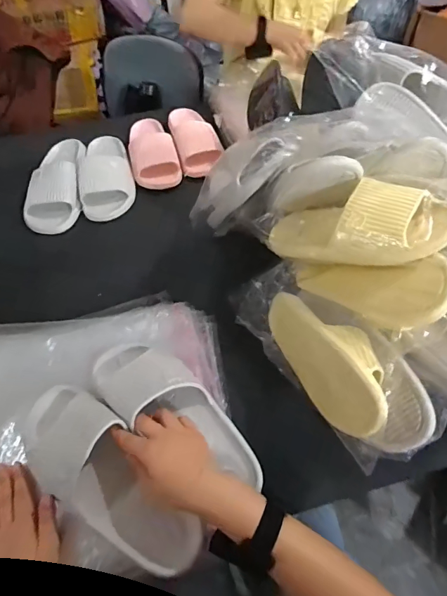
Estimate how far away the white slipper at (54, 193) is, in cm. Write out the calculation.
Edge pixels: (61, 140), (55, 234)
Physical size parallel to the image plane ~ 20.4 cm
Apparent size = sqrt((61 - 55)**2 + (234 - 140)**2) = 94 px
Focal length ~ 400 px
Depth = focal length * physical size / apparent size = 400 * 20.4 / 94 = 86.8 cm
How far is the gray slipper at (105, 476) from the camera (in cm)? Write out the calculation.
Edge pixels: (29, 413), (201, 547)
Physical size parallel to the image plane ~ 25.7 cm
Apparent size = sqrt((201 - 29)**2 + (547 - 413)**2) = 218 px
Depth = focal length * physical size / apparent size = 400 * 25.7 / 218 = 47.2 cm
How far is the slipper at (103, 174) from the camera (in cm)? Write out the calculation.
Edge pixels: (106, 136), (106, 222)
Physical size parallel to the image plane ~ 18.8 cm
Apparent size = 222 - 136 = 86 px
Depth = focal length * physical size / apparent size = 400 * 18.8 / 86 = 87.4 cm
